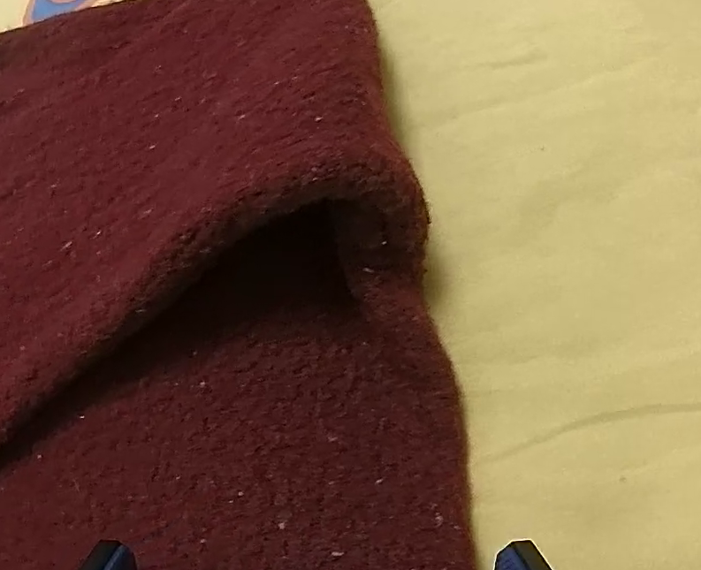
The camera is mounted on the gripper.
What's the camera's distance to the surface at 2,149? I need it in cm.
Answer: 19.6
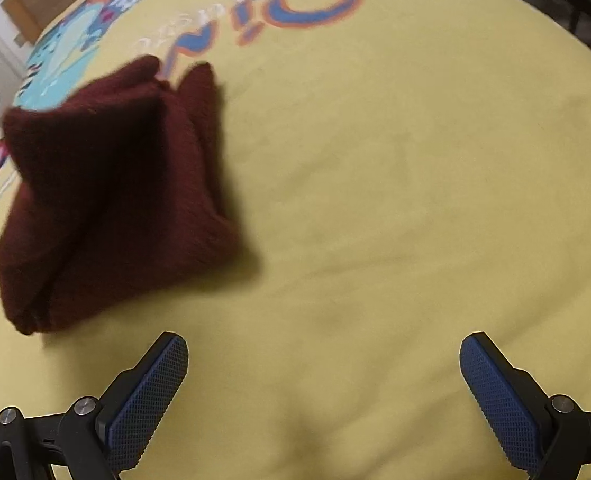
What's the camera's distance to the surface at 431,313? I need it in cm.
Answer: 15.3
